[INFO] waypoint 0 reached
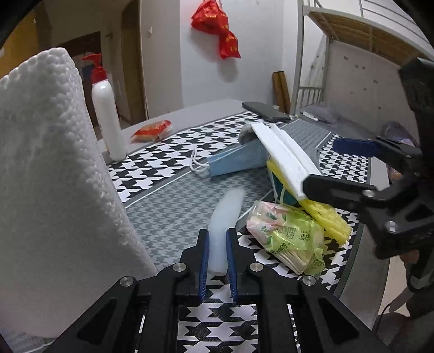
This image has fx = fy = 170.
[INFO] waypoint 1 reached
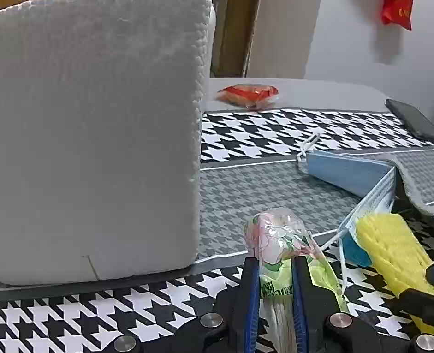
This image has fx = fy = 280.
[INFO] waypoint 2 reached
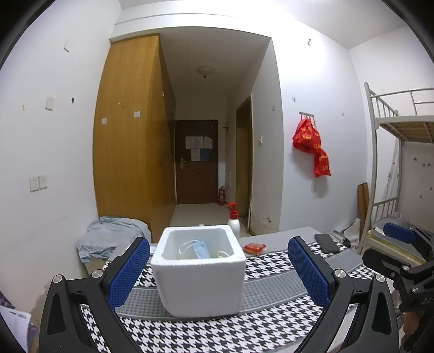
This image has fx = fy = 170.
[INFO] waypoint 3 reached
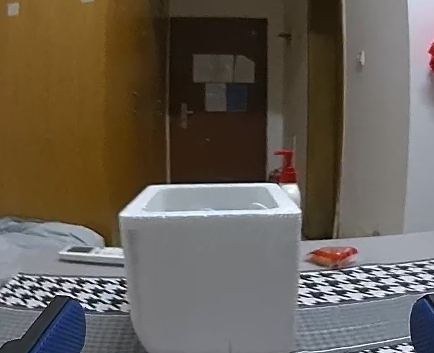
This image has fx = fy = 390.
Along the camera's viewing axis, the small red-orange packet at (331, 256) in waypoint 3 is sixty-four centimetres out.
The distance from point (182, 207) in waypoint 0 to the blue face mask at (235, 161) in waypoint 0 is nine centimetres.
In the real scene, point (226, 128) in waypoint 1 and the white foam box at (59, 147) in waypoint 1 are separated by twenty-five centimetres, point to point.
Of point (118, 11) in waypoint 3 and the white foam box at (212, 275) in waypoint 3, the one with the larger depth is point (118, 11) in waypoint 3.
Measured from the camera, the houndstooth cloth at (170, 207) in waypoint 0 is nineteen centimetres away.
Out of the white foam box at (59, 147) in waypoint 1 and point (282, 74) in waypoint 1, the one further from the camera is point (282, 74) in waypoint 1.
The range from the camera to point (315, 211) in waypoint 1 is twenty-three centimetres.
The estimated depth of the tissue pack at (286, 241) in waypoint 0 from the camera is thirteen centimetres.
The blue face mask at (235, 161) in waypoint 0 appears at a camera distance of twenty-three centimetres.
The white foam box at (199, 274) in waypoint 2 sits twenty-seven centimetres from the camera.
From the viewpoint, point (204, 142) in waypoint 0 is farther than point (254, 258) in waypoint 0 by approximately twenty-three centimetres.
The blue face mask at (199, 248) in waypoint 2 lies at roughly forty-one centimetres from the camera.
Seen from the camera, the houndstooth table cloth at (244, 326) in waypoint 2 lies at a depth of twenty-seven centimetres.
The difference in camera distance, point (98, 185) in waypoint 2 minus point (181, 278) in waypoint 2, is one hundred seven centimetres.
